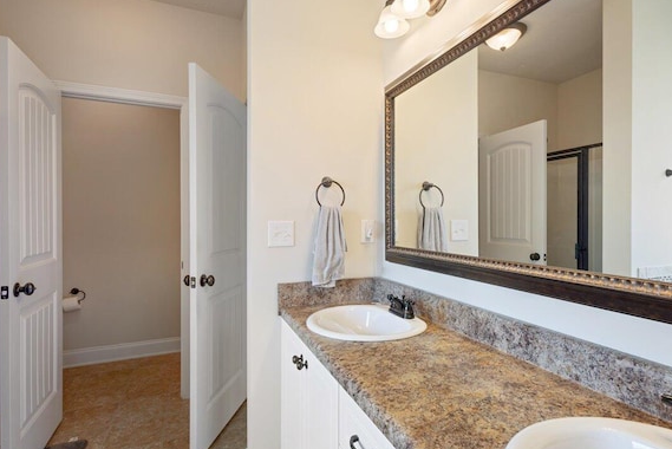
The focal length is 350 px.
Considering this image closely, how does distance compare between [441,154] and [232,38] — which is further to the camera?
[232,38]

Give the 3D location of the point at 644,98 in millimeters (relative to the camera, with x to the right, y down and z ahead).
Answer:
(676, -275, 743)

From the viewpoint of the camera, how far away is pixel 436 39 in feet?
4.57

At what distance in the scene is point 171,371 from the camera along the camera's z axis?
9.44 feet

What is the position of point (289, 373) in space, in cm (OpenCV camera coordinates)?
(-19, 61, 144)

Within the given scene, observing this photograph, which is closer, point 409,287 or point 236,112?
point 409,287

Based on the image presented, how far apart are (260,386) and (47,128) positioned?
1.79 m

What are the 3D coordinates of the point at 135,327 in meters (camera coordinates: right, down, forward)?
(-1.76, 0.91, 3.14)

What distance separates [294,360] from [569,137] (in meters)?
1.17

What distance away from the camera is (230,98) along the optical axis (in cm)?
208

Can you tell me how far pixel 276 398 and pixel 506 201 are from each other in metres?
1.34

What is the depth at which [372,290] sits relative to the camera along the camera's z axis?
180cm

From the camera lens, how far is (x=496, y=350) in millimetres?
1074

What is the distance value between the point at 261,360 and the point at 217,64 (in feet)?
6.83

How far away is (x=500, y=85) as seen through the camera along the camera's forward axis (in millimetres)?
1138

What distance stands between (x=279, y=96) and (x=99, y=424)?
7.21 ft

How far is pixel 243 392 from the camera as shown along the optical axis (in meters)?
2.36

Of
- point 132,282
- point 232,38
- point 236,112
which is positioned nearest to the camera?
point 236,112

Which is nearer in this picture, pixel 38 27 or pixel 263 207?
pixel 263 207

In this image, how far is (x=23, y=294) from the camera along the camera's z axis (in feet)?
5.40

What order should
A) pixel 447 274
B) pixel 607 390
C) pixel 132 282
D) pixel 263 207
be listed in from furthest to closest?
pixel 132 282, pixel 263 207, pixel 447 274, pixel 607 390

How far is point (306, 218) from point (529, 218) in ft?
3.16

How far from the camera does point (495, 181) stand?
117 cm
